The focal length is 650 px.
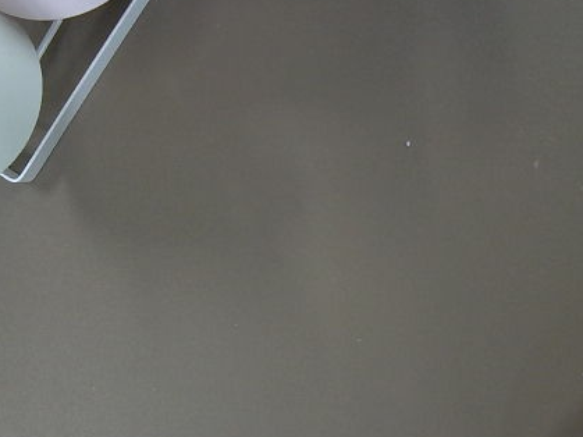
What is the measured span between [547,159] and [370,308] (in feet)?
0.355

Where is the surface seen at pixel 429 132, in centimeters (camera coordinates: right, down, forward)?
(6.5, -4.1, 31.0)

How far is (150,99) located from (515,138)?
0.175 meters

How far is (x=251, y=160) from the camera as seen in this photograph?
315 millimetres

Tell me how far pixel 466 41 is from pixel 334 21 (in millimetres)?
62

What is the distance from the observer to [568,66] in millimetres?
305

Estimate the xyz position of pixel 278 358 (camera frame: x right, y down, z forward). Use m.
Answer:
(-0.006, 0.069, 0.321)

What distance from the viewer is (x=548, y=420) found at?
12.52 inches

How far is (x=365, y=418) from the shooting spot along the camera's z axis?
32.1cm

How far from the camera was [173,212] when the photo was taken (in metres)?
0.318

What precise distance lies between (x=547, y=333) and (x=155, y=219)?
197 mm

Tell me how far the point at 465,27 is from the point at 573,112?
0.209 ft

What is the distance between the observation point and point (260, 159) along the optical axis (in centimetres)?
31.4

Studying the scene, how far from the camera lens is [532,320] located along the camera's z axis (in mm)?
314

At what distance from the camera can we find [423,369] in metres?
0.318

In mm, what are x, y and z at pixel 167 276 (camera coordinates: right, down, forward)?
(-62, 29, 320)

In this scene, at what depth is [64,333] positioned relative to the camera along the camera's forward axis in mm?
325

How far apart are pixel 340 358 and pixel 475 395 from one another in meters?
0.067
